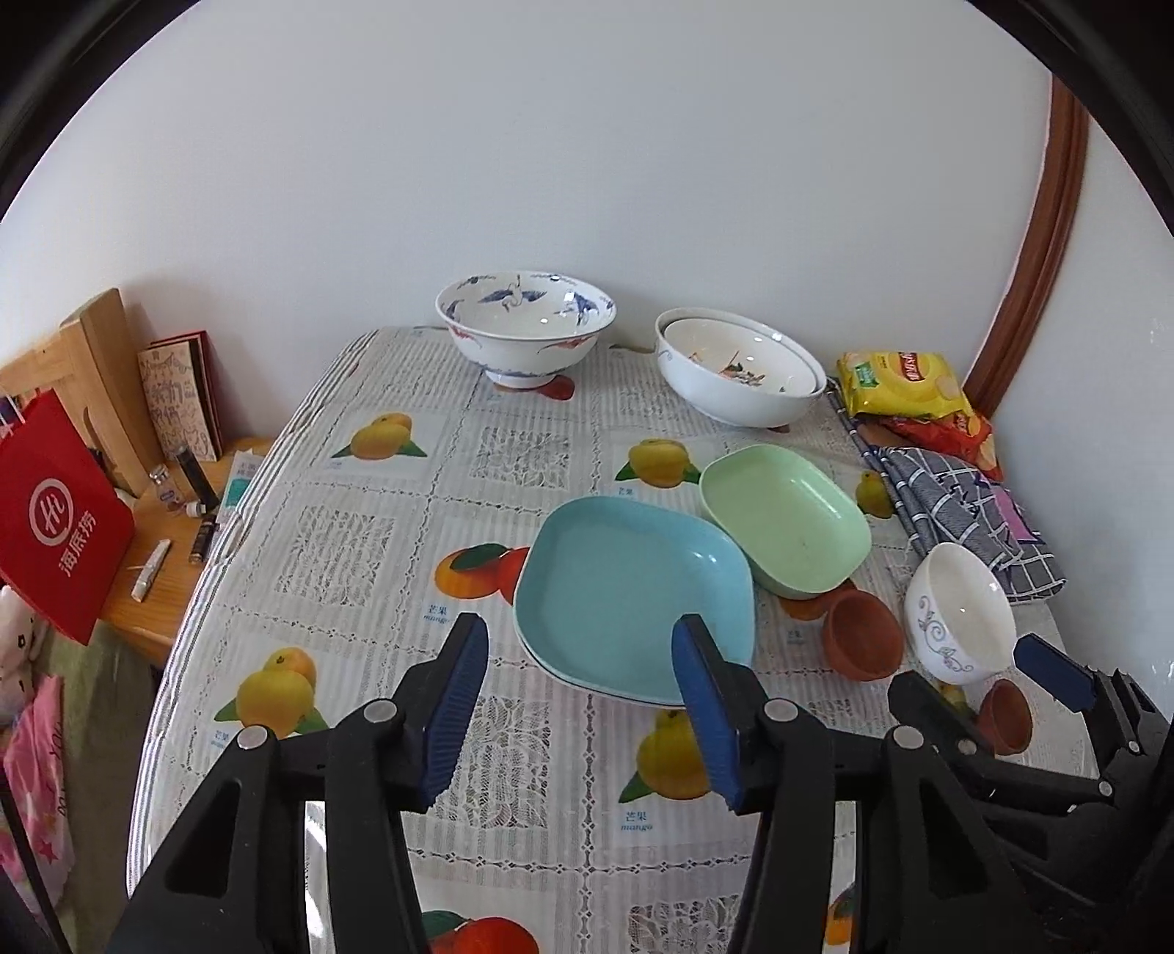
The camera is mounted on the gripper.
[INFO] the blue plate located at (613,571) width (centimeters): 14.6
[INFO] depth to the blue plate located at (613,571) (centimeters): 30.2
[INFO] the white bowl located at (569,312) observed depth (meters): 0.481
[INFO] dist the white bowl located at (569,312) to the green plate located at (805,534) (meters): 0.345
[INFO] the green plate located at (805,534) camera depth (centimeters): 35.7
